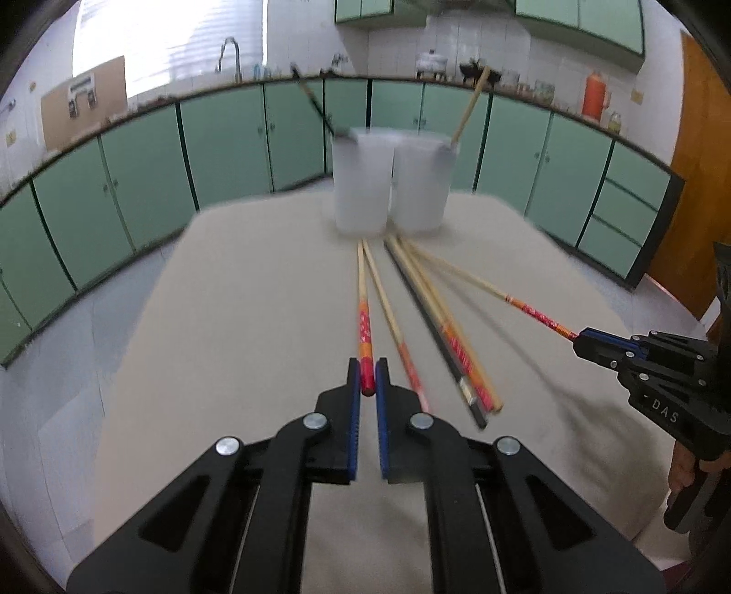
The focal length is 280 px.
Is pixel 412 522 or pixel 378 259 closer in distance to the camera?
pixel 412 522

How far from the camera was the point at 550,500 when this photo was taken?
0.145 ft

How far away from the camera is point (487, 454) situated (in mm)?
66

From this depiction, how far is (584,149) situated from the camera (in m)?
0.958

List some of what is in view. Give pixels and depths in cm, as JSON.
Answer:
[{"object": "desk", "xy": [256, 320], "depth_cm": 23.9}]

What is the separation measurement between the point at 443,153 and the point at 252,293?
0.256 metres

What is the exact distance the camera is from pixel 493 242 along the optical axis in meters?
0.352

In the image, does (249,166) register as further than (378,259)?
Yes

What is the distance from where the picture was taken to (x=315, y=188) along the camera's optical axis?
1.733m

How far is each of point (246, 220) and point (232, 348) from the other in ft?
0.775

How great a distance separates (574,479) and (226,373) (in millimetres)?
278

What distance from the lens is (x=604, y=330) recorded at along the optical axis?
23.5cm

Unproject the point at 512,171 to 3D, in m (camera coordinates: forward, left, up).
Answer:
(1.343, -0.836, 0.743)

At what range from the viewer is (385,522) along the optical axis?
12.5cm

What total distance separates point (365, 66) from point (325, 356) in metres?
2.944

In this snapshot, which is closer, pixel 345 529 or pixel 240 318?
pixel 345 529

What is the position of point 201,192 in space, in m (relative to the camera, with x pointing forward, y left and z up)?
(1.260, 0.906, 0.589)

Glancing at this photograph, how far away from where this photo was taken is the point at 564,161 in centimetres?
108.1
